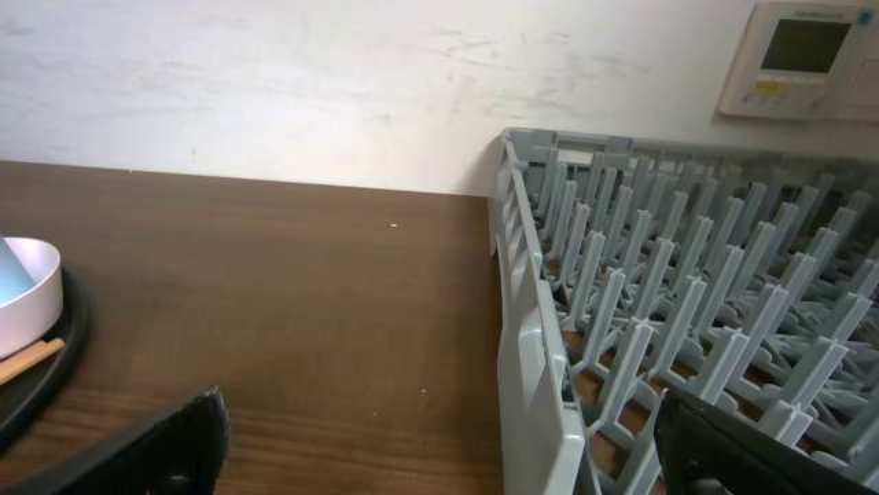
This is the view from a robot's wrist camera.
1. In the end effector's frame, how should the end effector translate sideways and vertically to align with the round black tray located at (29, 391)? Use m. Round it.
0.27 left, 0.14 down
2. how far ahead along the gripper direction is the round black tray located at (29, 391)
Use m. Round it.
0.15
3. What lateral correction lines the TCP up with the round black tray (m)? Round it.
0.27 left
